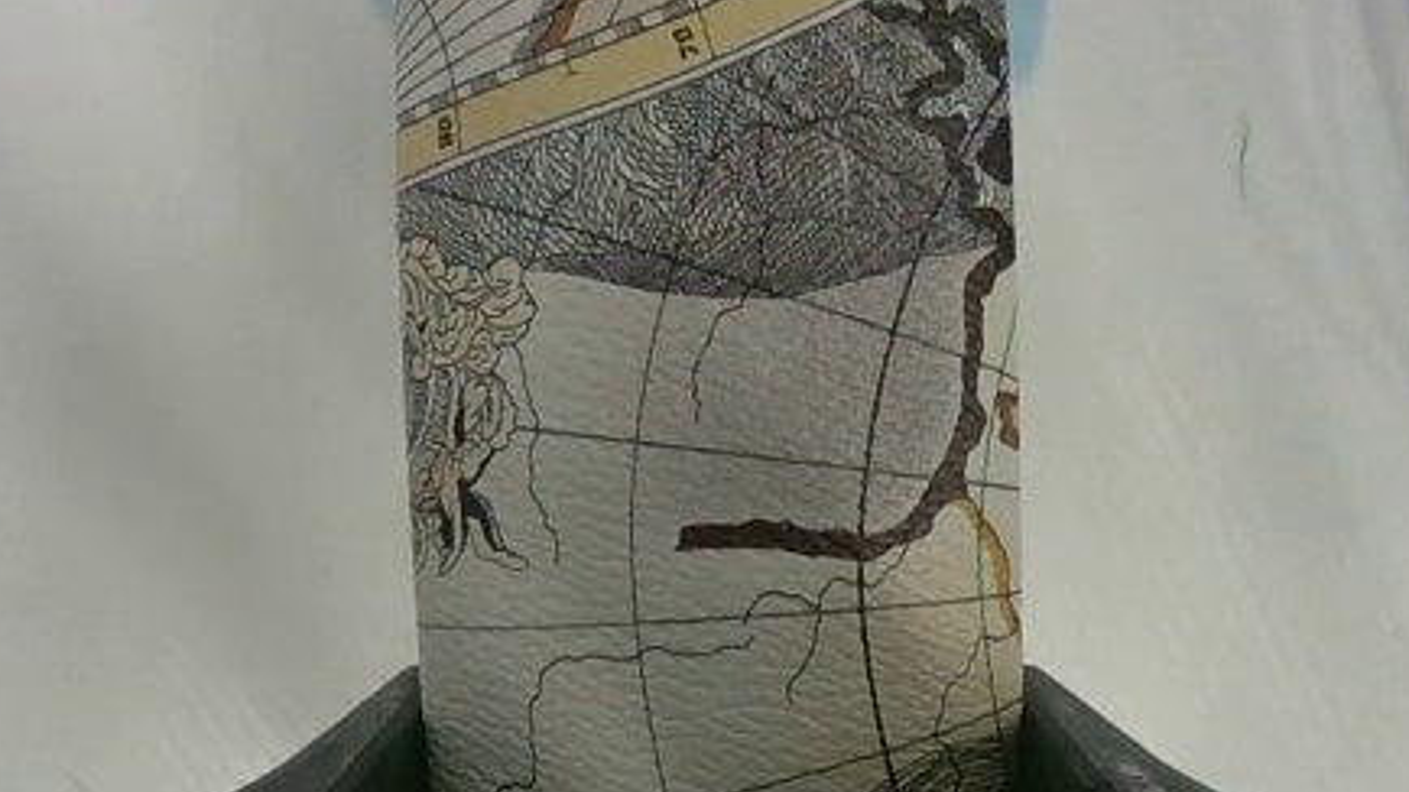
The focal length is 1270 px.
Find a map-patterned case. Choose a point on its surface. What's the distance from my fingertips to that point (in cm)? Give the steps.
Where the fingertips would meet: at (727, 693), depth ≈ 14.9 cm
Map-patterned case: at (709, 215), depth ≈ 11.0 cm
Forward = object depth − fingertip depth = 11.0 − 14.9 = -3.9 cm
Right of the fingertips ≈ -0.1 cm
Down from the fingertips ≈ -4.6 cm
Total distance = √(forward² + right² + down²) = √((-3.9)² + (-0.1)² + (-4.6)²) = 6.0 cm
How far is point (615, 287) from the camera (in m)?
0.11
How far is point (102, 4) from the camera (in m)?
0.22
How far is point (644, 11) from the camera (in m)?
0.11
